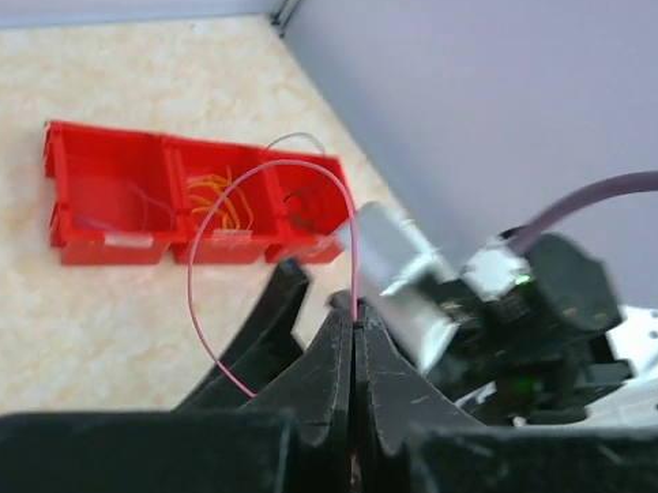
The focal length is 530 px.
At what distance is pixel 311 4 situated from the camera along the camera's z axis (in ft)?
3.208

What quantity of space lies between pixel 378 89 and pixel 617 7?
1.313 feet

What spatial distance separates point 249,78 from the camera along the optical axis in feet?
2.859

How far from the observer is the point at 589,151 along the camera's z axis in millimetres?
747

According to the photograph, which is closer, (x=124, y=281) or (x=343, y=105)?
(x=124, y=281)

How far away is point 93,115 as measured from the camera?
68.2 centimetres

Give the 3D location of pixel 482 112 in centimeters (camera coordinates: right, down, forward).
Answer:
(24.3, -21.2, 83.2)

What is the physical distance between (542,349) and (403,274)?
10.3 cm

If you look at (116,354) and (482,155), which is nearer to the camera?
(116,354)

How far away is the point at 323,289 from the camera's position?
2.413ft

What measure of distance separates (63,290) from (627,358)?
20.48 inches

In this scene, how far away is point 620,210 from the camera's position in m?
0.757

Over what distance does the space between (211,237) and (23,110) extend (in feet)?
0.914

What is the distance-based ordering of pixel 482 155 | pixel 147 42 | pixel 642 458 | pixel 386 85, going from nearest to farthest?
pixel 642 458 → pixel 147 42 → pixel 482 155 → pixel 386 85

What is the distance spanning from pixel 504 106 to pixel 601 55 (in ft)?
0.501

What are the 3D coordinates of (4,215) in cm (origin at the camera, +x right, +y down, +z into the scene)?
(-33.8, -3.2, 56.5)

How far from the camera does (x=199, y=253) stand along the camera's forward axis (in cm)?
62.0

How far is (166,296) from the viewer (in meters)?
0.614

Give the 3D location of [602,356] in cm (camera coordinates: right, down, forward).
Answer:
(17.3, 6.9, 32.7)

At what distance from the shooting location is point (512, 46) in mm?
768

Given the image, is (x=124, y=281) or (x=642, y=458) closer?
(x=642, y=458)

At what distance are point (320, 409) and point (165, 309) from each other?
0.559m

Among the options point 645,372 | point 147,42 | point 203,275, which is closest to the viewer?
point 645,372
